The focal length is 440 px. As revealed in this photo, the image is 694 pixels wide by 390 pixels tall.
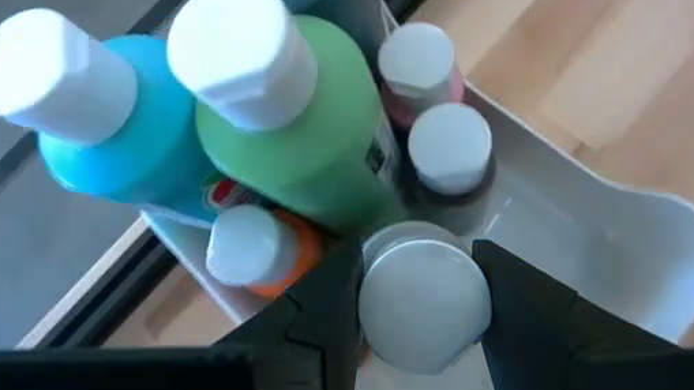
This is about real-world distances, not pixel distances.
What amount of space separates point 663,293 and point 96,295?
0.907 feet

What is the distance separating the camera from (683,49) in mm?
226

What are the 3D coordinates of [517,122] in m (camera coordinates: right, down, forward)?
(0.073, -0.031, 0.184)

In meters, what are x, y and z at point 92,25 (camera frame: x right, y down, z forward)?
(-0.844, -0.564, 1.495)

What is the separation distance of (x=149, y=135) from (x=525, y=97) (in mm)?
199

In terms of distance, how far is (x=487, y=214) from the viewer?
228mm

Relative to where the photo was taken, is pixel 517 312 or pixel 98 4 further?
pixel 98 4

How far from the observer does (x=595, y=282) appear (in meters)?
0.210

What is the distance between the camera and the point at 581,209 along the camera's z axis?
0.201 m

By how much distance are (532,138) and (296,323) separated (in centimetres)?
15.3

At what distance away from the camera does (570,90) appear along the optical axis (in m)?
0.236

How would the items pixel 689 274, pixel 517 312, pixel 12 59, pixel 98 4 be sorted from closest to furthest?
pixel 517 312
pixel 12 59
pixel 689 274
pixel 98 4

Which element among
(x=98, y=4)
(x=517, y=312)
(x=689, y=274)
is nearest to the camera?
(x=517, y=312)

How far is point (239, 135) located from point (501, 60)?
0.192 metres

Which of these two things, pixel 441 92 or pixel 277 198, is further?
pixel 441 92

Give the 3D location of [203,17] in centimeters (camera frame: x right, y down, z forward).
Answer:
(-3.0, -3.7, 9.3)

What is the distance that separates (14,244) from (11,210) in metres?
0.110

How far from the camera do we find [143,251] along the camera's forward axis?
261 millimetres

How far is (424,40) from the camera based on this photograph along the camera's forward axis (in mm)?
151

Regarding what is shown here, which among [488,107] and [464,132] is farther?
[488,107]

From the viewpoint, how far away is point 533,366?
0.231 ft

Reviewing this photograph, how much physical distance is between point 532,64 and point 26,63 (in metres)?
0.233

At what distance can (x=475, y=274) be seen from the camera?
0.087 m
